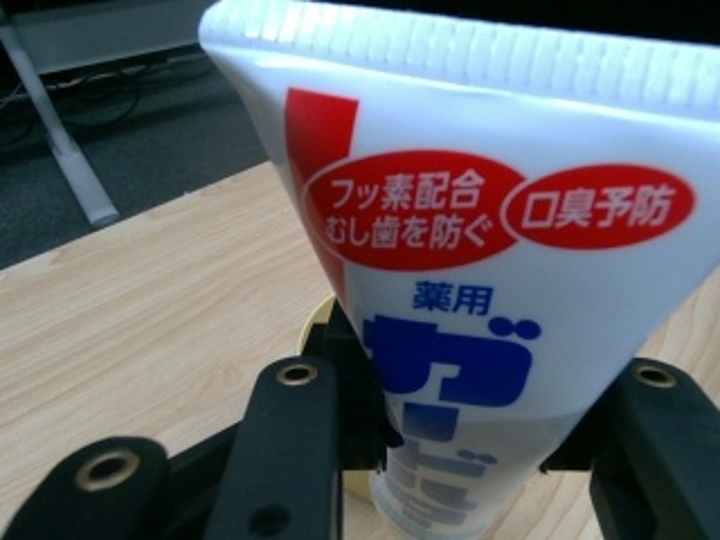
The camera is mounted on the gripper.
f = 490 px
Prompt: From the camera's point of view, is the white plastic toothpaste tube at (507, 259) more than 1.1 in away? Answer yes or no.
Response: Yes.

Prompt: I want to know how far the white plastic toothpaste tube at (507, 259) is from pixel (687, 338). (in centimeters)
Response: 35.9 cm.

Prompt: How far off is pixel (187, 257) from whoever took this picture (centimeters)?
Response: 37.4 cm.

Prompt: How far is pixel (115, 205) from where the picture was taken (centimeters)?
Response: 132.1 cm.

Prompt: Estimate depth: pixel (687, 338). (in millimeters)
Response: 330 mm.

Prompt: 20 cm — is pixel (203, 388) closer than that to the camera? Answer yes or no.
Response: No.

